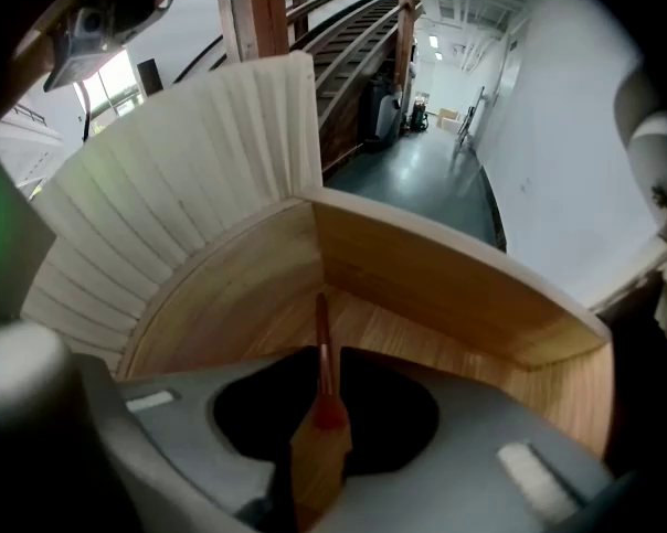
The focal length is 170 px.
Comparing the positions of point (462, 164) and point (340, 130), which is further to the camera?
point (462, 164)

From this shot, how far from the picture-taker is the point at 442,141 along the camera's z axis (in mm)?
2159

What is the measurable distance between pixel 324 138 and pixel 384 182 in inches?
24.95

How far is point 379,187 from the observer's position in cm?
129.0

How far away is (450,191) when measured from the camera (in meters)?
1.33

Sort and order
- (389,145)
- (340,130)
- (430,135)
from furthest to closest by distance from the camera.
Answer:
1. (430,135)
2. (389,145)
3. (340,130)

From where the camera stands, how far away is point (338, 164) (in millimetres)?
1316

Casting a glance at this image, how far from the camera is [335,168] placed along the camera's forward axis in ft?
4.25

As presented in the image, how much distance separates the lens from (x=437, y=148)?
6.374 feet

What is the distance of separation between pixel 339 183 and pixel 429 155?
147.0 cm

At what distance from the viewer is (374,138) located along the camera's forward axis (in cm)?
145.6

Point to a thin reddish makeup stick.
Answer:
[320,338]

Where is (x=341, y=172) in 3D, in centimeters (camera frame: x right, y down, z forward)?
(7.8, -84.2, 138.3)

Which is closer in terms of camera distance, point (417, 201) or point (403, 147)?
point (417, 201)

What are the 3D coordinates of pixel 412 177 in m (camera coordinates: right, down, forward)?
(0.760, -0.853, 1.410)

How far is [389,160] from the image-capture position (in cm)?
155.4

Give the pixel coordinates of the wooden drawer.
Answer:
[441, 280]

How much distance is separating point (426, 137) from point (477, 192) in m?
1.61

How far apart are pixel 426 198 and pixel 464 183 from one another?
0.73 meters
